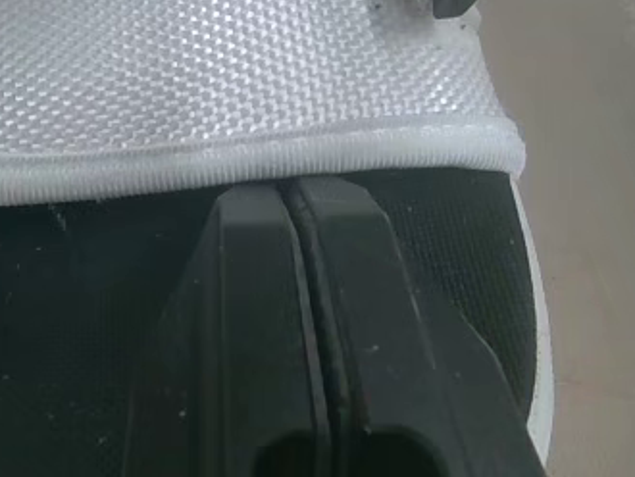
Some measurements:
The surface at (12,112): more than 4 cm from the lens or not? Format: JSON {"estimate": true}
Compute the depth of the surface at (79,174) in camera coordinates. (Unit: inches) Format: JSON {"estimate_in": 3.7}
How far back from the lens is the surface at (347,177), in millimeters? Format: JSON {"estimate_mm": 99}
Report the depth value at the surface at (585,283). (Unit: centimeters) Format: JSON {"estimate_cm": 13.4}
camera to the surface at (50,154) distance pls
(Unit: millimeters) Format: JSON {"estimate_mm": 95}
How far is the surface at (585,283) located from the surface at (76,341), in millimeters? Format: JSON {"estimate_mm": 85}
